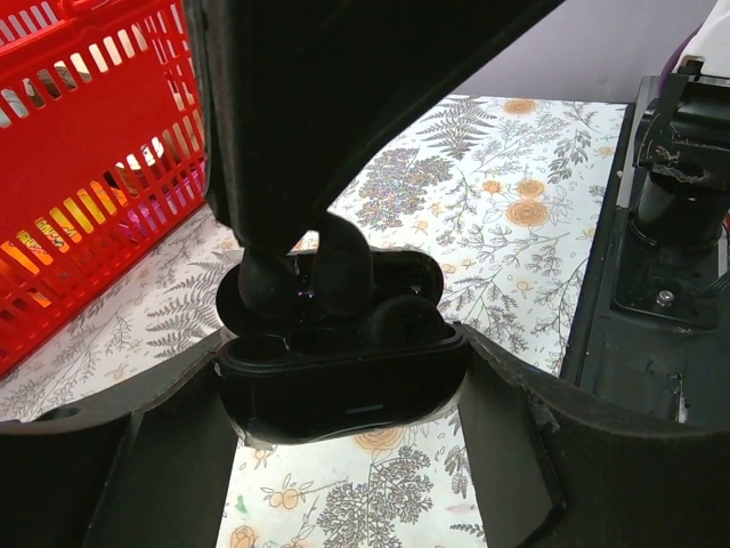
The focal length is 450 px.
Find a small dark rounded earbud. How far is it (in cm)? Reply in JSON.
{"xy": [404, 322], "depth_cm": 11.8}
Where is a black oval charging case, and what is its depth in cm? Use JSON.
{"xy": [302, 381], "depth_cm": 10.2}
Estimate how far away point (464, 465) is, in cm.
29.5
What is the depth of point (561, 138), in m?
0.520
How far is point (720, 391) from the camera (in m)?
0.296
